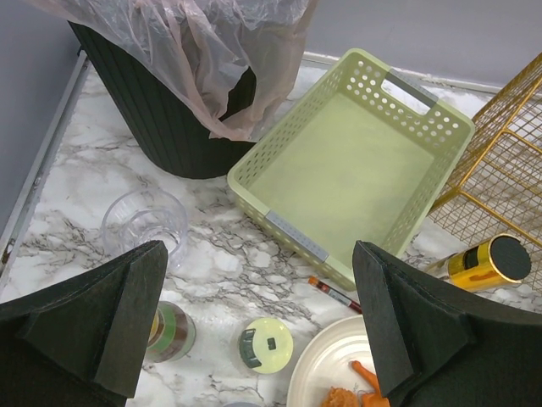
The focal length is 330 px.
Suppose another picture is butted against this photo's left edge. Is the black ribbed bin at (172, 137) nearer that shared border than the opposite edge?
yes
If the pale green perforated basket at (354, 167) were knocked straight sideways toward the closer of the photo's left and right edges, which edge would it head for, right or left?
right
